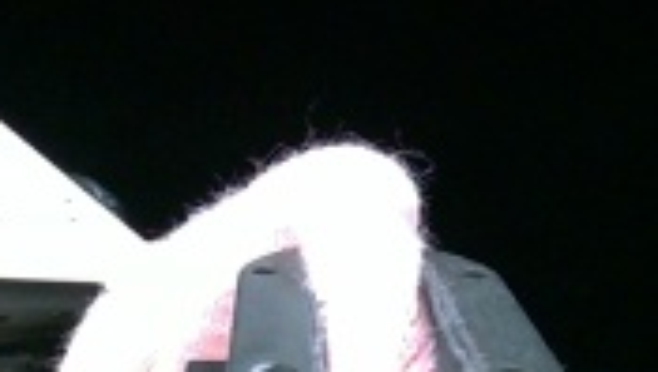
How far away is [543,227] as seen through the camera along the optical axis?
1.41m

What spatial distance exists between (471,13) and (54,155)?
63.0 centimetres

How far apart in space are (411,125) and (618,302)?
57.2cm

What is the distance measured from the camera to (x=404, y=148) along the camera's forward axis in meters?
1.28

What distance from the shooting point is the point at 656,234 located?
1481 mm

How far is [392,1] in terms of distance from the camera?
1.18m

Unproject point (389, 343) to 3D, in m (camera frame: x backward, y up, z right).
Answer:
(-0.087, -0.017, 0.006)

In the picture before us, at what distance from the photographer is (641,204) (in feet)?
4.75

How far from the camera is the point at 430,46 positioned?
4.002ft

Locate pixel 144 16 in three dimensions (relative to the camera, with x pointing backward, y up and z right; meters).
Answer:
(-1.096, 0.223, -0.246)

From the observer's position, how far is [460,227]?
136.6cm

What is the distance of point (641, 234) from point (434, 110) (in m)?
0.49

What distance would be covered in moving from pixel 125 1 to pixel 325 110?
321 millimetres

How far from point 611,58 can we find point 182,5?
66.4 cm

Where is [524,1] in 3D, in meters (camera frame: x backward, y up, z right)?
(-1.230, 0.265, 0.281)

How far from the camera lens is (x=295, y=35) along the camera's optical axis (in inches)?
45.64

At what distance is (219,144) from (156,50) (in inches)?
6.48

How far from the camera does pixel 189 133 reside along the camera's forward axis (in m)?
1.18
